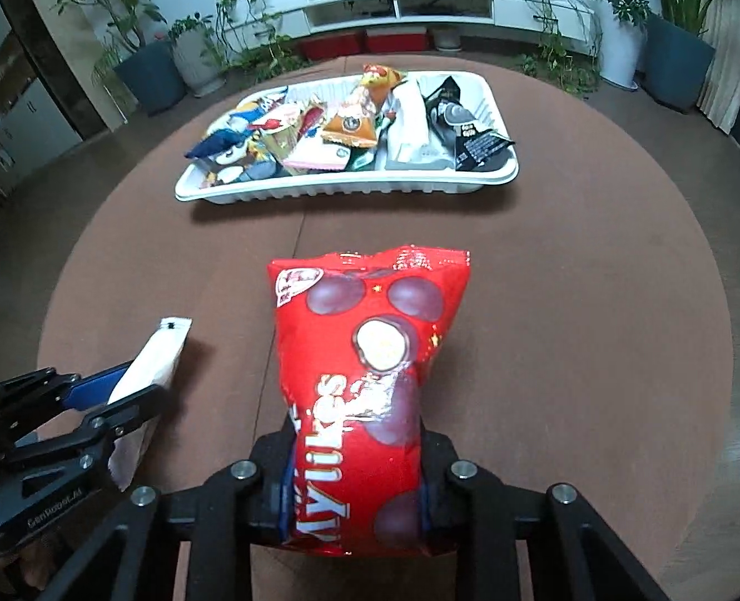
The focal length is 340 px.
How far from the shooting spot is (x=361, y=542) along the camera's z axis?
65 mm

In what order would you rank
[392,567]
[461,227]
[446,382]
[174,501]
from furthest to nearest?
[461,227], [446,382], [392,567], [174,501]

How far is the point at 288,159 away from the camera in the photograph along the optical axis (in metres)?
0.24

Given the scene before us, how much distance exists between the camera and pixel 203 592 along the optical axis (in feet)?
0.11

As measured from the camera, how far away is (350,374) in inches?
3.15

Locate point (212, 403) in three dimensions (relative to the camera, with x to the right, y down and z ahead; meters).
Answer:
(-0.091, 0.059, 0.175)

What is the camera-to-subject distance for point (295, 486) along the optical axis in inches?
2.78

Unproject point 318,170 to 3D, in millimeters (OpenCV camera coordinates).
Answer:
(-37, -98, 241)

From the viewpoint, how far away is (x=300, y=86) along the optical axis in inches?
13.25

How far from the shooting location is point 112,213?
32.5 cm

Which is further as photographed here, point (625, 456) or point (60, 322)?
point (60, 322)

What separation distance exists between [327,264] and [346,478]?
60 millimetres

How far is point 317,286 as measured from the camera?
93 mm

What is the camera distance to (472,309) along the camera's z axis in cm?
18.2

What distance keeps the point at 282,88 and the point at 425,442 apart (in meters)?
0.39

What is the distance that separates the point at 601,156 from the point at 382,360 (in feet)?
1.01

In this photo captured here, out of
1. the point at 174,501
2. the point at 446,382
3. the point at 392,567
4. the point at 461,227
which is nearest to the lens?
the point at 174,501

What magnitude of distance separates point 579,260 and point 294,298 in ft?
0.60

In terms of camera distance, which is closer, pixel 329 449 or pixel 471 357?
pixel 329 449

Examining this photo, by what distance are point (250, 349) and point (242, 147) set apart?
17.2 cm

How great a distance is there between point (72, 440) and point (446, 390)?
19.3cm

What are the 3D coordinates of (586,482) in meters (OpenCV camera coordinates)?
(0.107, 0.085, 0.122)

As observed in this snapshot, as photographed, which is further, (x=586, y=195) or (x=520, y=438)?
(x=586, y=195)
